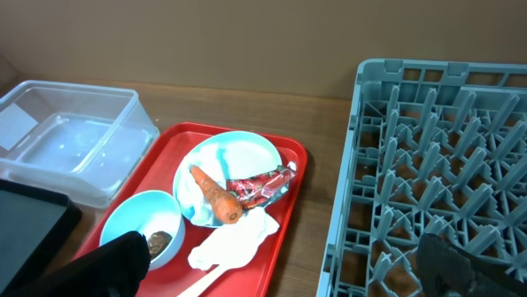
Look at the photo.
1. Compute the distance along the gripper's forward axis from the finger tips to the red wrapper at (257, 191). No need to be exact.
29 centimeters
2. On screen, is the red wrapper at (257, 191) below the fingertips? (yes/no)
no
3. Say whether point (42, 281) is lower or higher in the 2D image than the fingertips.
lower
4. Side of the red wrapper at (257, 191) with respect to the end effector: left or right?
left
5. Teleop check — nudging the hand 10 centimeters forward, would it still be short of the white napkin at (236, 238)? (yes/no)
yes
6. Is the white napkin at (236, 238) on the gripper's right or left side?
left
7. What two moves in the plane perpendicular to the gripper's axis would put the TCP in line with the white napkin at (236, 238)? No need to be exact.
6 centimeters to the left and 21 centimeters down
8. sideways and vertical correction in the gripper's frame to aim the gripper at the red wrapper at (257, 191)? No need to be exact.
4 centimeters to the left and 18 centimeters down
